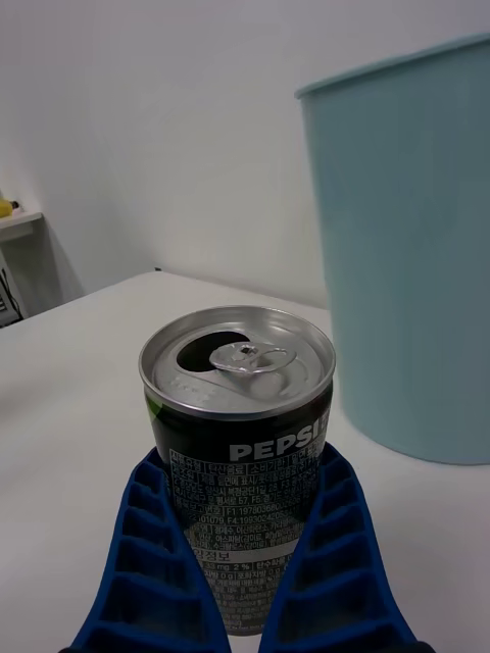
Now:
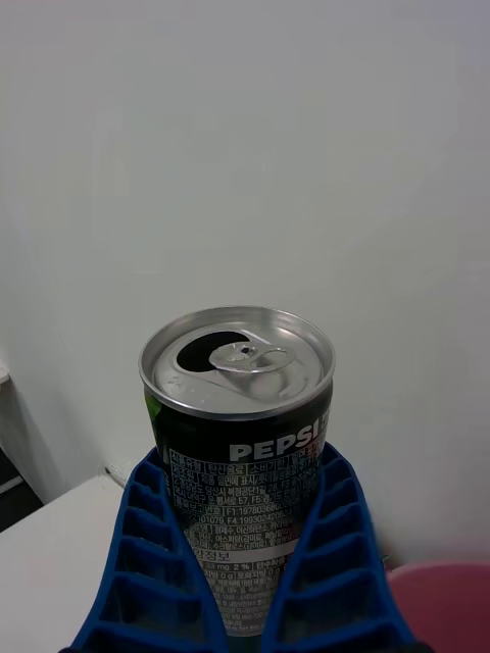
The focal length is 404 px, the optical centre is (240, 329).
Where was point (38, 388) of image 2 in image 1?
[76, 204]
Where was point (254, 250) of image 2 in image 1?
out of view
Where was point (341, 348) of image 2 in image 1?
out of view
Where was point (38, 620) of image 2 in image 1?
[106, 348]
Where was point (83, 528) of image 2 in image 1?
[139, 299]
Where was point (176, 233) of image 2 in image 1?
out of view
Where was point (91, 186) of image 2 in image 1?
out of view
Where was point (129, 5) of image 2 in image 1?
out of view
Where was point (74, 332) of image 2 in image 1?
[134, 70]
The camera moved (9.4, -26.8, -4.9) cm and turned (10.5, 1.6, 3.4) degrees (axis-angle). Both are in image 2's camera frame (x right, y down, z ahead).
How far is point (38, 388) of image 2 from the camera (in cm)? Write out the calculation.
Match in image 1: (76, 204)
Lens distortion: small
Without the rotation = (76, 204) rotated by (-10.5, -1.6, -3.4) degrees = (64, 290)
Disparity in y = 290 − 388 = -98 px
Pixels from centre = 290 − 329 = -39 px
Depth = (focal length × move down − pixels from centre × move ahead) ÷ disparity = (404 × (-26.8) − (-39) × (-4.9)) ÷ (-98) = (-10827.2 − 191.1) ÷ (-98) = -11018.3 ÷ (-98) = 112.4 cm
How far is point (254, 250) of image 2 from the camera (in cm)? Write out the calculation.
Match in image 1: out of view, so can't triangulate
Depth by eye ≈ 30.4 cm
